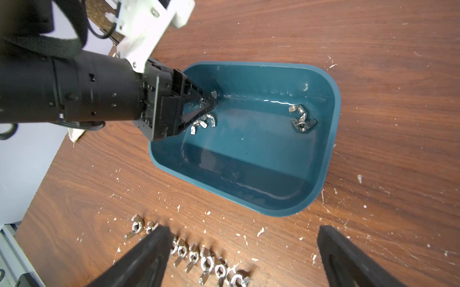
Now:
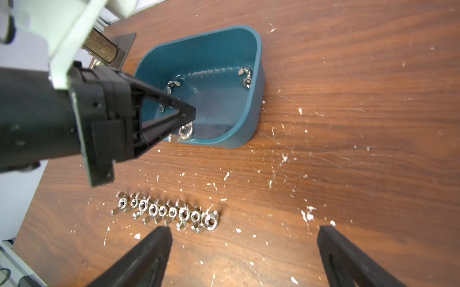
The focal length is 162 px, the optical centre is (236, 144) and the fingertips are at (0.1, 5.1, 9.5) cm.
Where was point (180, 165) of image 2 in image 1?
[206, 201]
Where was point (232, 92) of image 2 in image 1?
[281, 133]
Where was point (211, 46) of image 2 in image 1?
[265, 77]
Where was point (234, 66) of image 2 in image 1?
[285, 101]
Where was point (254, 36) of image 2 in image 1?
[329, 85]
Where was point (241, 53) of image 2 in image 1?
[300, 91]
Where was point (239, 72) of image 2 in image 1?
[290, 108]
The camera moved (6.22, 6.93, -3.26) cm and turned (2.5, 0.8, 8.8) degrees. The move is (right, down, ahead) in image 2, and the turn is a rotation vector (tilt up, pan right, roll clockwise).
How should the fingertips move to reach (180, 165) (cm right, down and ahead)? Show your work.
In image 1: (206, 201)
Lens distortion: small
Corrected for the turn = (206, 201) rotated by (-2.5, -0.8, -8.8) degrees = (213, 213)
Shift in y = 213 - 165 = 48 px
Pixels from centre = 213 - 144 = 69 px
Depth = (focal length * move down - pixels from centre * move ahead) / shift = (162 * 6.93 - 69 * (-3.26)) / 48 = (1122.66 - (-224.94)) / 48 = 1347.6 / 48 = 28.1 cm
Right of the camera = (x - centre x) * depth / focal length = (180 - 236) * 28.1 / 162 = -9.7 cm
Down from the camera = (y - centre y) * depth / focal length = (165 - 144) * 28.1 / 162 = 3.6 cm
From the fingertips = (right, down, depth) - fingertips = (-9.7, 3.6, 28.1) - (0.1, 5.1, 9.5) = (-9.8, -1.5, 18.6) cm
Would closing now pinch that exact spot? no
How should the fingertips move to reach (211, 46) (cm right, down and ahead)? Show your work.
In image 1: (265, 77)
Lens distortion: small
Corrected for the turn = (265, 77) rotated by (-2.5, -0.8, -8.8) degrees = (252, 82)
Shift in x = 252 - 211 = 41 px
Pixels from centre = 252 - 236 = 16 px
Depth = (focal length * move right - pixels from centre * move ahead) / shift = (162 * 6.22 - 16 * (-3.26)) / 41 = (1007.64 - (-52.16)) / 41 = 1059.8 / 41 = 25.8 cm
Right of the camera ≈ -4.1 cm
Down from the camera ≈ -14.6 cm
From the fingertips = (right, down, depth) - fingertips = (-4.1, -14.6, 25.8) - (0.1, 5.1, 9.5) = (-4.2, -19.7, 16.3) cm
Would closing now pinch that exact spot? no
